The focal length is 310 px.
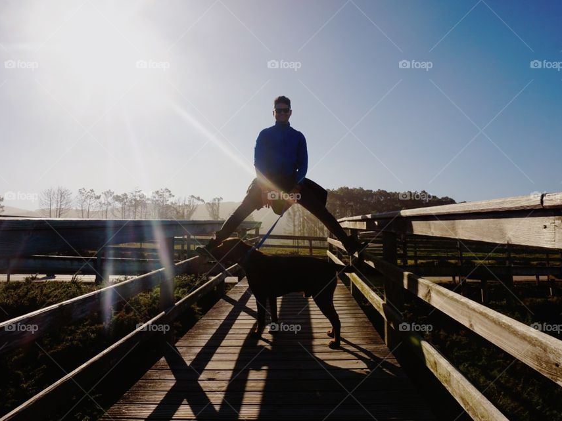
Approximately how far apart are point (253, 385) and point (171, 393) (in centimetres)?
62

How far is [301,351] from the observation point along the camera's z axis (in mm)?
3105

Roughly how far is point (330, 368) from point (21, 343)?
2.24 m

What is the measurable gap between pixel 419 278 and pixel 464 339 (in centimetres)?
539

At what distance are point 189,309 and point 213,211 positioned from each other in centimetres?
5859

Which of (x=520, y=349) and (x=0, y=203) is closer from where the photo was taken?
(x=520, y=349)

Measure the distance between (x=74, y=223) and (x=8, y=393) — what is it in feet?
9.39

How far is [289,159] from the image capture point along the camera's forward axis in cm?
340

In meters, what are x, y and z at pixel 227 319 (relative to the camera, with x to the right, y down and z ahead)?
(-0.73, 1.50, 4.24)

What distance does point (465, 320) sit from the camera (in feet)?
5.52

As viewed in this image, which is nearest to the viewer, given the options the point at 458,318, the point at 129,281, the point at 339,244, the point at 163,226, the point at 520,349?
the point at 520,349

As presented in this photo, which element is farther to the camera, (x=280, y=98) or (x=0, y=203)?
(x=0, y=203)

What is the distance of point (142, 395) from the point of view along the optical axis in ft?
7.39

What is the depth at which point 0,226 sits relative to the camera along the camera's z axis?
3.97 ft

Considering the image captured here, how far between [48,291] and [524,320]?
1153cm

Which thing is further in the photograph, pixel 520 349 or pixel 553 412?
pixel 553 412

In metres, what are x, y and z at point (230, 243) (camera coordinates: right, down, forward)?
(-0.58, 0.38, 3.50)

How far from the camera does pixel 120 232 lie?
7.74 feet

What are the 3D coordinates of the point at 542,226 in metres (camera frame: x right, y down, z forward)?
(0.94, 0.06, 1.14)

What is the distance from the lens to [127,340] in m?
2.42

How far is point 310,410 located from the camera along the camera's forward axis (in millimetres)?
2103

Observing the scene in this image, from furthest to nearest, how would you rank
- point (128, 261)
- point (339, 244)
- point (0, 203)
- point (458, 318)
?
point (0, 203)
point (128, 261)
point (339, 244)
point (458, 318)

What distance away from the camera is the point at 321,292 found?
10.7ft
